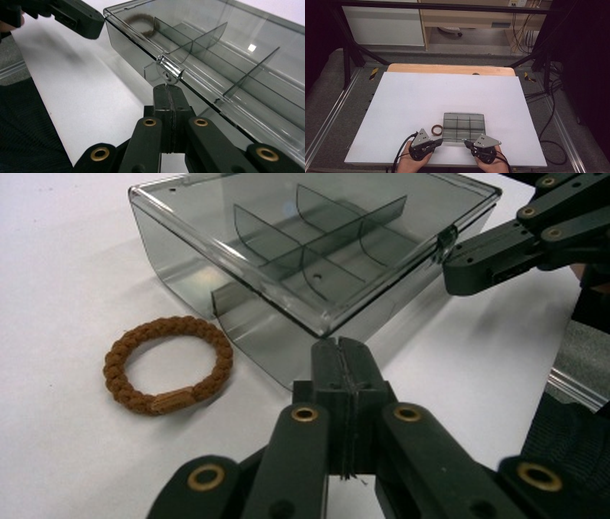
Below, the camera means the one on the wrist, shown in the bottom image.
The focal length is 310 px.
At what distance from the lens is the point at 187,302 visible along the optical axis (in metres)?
0.165

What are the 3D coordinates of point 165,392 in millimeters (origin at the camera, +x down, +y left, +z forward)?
(19, 56, 126)

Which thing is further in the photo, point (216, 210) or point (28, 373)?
point (216, 210)

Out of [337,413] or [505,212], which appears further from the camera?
[505,212]

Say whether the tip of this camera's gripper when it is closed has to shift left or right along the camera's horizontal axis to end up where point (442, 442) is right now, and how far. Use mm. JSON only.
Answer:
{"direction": "right", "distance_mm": 17}

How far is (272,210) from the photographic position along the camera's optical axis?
0.737 ft

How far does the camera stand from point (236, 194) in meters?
0.191

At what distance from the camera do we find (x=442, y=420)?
0.479 ft

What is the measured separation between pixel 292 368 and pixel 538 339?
0.540 ft

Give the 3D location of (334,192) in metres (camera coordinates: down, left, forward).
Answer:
(-0.132, -0.025, 0.267)

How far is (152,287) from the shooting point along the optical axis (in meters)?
0.174

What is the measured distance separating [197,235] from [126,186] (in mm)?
161

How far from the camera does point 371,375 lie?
81mm

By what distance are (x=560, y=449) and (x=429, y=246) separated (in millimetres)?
172

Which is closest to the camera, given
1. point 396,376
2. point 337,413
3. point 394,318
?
point 337,413

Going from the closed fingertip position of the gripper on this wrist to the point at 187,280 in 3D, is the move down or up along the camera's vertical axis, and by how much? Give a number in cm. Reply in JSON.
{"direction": "up", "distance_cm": 3.9}

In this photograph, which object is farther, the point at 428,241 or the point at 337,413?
the point at 428,241

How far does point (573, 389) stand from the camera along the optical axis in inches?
41.58

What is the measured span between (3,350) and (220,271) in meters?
0.103

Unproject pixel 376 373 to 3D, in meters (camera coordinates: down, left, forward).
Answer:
(0.007, -0.019, 0.082)

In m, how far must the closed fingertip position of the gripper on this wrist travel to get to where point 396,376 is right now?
0.058

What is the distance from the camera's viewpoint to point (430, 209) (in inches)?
9.02

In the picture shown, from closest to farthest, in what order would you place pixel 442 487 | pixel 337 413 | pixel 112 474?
1. pixel 442 487
2. pixel 337 413
3. pixel 112 474

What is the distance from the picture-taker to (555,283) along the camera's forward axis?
236 mm

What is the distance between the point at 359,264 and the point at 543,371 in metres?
0.125

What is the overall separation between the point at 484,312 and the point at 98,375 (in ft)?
0.721

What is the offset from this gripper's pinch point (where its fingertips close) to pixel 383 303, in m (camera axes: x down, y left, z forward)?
(-0.025, -0.023, 0.017)
